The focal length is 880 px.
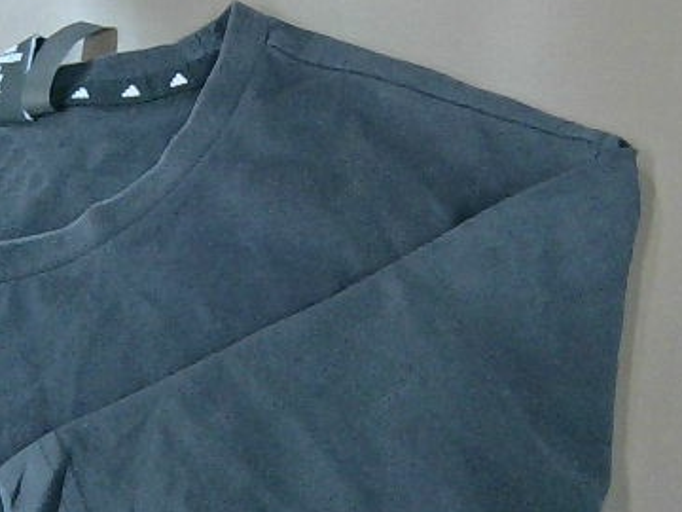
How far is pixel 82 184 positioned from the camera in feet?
1.059

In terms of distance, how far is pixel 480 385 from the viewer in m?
0.270

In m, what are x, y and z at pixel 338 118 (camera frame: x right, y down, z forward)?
(-0.001, -0.049, 0.316)

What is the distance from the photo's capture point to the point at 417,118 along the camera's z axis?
31.1 centimetres

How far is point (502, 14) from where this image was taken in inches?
12.93

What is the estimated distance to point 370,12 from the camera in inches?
13.33

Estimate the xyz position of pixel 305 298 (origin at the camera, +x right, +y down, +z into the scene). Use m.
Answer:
(-0.012, 0.014, 0.292)

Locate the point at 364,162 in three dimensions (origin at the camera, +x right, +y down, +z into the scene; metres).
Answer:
(0.008, -0.033, 0.308)

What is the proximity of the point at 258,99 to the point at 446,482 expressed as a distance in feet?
0.494

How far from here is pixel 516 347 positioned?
0.895ft

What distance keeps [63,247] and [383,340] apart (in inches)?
4.80

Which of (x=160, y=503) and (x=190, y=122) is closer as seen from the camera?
(x=160, y=503)

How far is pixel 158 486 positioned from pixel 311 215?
103 millimetres

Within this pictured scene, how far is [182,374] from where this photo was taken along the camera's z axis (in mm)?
286

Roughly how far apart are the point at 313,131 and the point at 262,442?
0.112 meters

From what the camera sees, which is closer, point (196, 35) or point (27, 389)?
point (27, 389)

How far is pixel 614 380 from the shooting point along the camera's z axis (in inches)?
10.54

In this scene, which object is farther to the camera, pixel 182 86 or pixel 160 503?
pixel 182 86

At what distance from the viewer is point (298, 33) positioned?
1.082 ft

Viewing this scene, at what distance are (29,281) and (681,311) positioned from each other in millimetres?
217

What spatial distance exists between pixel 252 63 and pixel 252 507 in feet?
0.525
